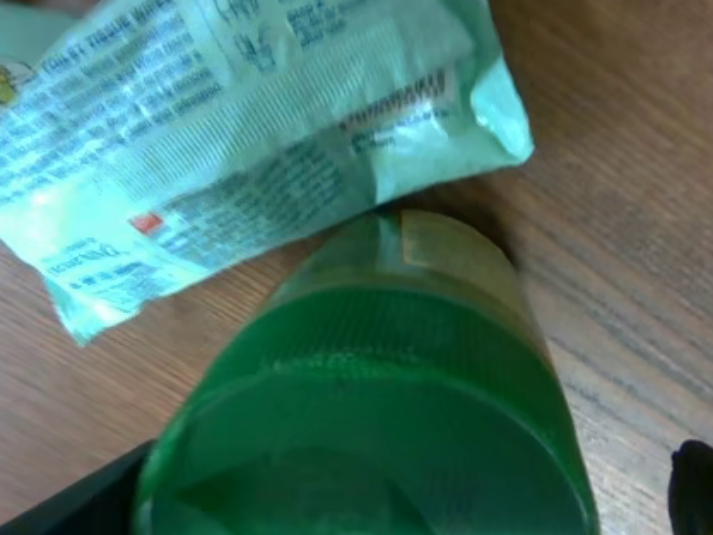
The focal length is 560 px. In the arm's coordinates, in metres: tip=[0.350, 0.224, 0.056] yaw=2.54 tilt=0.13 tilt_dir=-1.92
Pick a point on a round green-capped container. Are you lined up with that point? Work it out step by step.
Round green-capped container: pixel (365, 458)
Spot straight below the gripper: (414, 473)
Gap right in the picture ≈ -0.005 m
Gap up in the picture ≈ 0.018 m
Picture right, in the arm's axes = (cos(yaw), sin(yaw)) = (cos(2.54), sin(2.54)) = (-0.824, 0.566)
Picture up, in the arm's axes = (-sin(yaw), cos(yaw)) = (-0.566, -0.824)
Move = gap right × picture right + gap up × picture up = -0.005 × (-0.824, 0.566) + 0.018 × (-0.566, -0.824) = (-0.006, -0.018) m
New position = tip + move = (0.350, 0.224) + (-0.006, -0.018) = (0.344, 0.206) m
Distance to move = √((-0.006)² + (-0.018)²) = 0.019 m
Lined up (within 0.02 m)? 0.019 < 0.02, so yes
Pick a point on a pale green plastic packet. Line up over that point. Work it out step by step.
Pale green plastic packet: pixel (262, 94)
Spot straight below the gripper: (414, 473)
Gap right in the picture ≈ -0.028 m
Gap up in the picture ≈ 0.062 m
Picture right, in the arm's axes = (cos(yaw), sin(yaw)) = (cos(2.54), sin(2.54)) = (-0.824, 0.566)
Picture up, in the arm's axes = (-sin(yaw), cos(yaw)) = (-0.566, -0.824)
Move = gap right × picture right + gap up × picture up = -0.028 × (-0.824, 0.566) + 0.062 × (-0.566, -0.824) = (-0.012, -0.067) m
New position = tip + move = (0.350, 0.224) + (-0.012, -0.067) = (0.338, 0.157) m
Distance to move = √((-0.012)² + (-0.067)²) = 0.068 m
Already lined up (within 0.02 m)? 0.068 ≥ 0.02, so no
